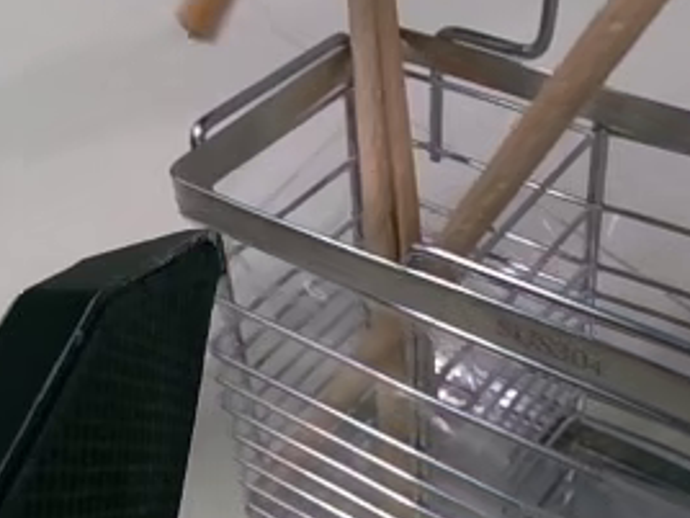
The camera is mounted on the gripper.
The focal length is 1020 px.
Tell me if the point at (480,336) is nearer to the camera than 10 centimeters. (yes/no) No.
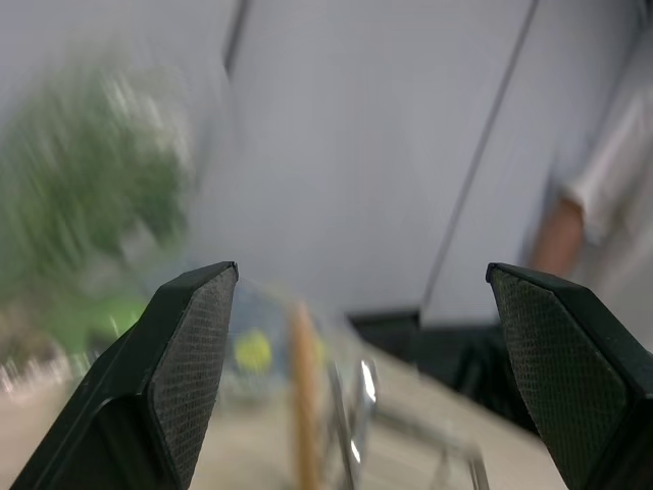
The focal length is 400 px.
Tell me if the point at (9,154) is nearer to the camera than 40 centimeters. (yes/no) Yes.
